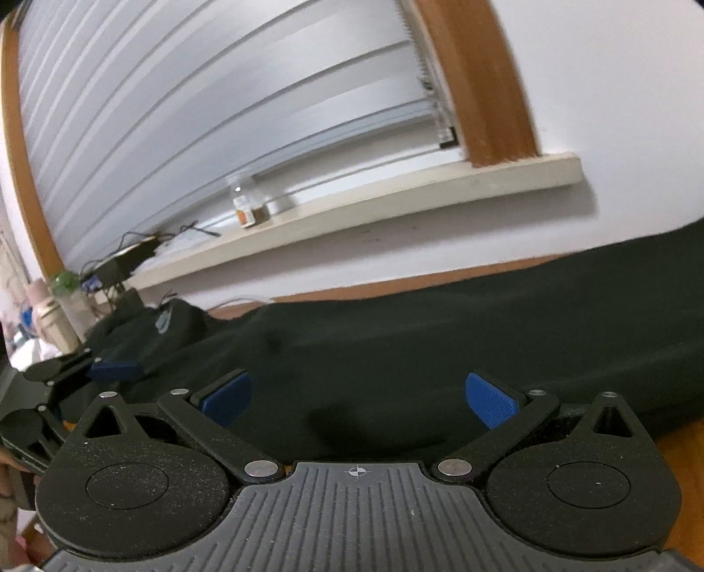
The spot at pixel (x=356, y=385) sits 20.3 cm from the camera.
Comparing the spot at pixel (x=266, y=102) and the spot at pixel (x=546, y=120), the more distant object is the spot at pixel (x=266, y=102).
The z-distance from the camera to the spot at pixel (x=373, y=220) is 35.0 cm.
